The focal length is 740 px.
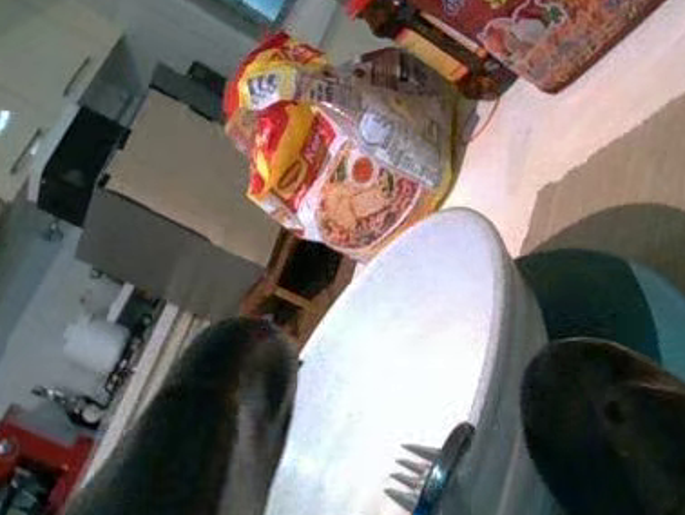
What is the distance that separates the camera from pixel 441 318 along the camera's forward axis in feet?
0.788

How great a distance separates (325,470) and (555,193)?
15.5cm

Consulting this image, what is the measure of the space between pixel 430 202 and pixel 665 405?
1.205 ft

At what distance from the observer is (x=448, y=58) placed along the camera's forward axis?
43.2cm

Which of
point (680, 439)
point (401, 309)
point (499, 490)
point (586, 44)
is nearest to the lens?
point (680, 439)

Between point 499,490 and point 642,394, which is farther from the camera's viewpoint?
point 499,490

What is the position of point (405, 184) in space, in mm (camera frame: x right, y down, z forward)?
(37, -43, 436)

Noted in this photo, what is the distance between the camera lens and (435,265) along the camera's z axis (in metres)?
0.229

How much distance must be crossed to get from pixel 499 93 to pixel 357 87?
0.084m

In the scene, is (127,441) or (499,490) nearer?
(127,441)

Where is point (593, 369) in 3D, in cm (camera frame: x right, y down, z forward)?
(3.0, 1.3, 8.6)

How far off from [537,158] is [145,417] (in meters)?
0.309

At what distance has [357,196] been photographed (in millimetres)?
447

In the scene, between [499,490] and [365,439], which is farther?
[365,439]

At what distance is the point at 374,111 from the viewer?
1.407 ft

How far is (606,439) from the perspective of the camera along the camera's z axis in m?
0.076

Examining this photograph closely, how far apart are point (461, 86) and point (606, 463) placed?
1.292 ft

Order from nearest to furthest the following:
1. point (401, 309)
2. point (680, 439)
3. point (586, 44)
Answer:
point (680, 439)
point (401, 309)
point (586, 44)

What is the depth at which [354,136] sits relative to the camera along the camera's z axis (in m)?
0.431

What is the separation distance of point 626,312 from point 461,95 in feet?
1.094

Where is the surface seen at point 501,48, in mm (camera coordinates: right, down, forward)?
(76, -100, 357)

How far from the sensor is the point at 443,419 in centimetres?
25.2

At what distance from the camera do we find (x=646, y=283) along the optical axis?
0.577 feet
